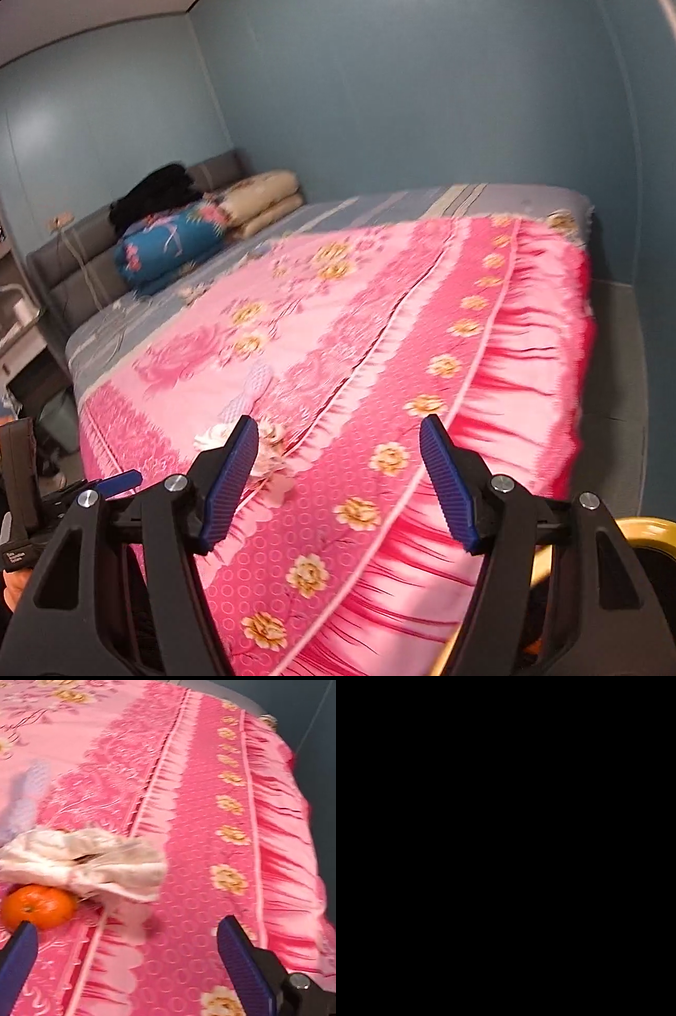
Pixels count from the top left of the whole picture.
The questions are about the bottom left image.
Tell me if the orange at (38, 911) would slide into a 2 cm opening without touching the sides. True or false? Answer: False.
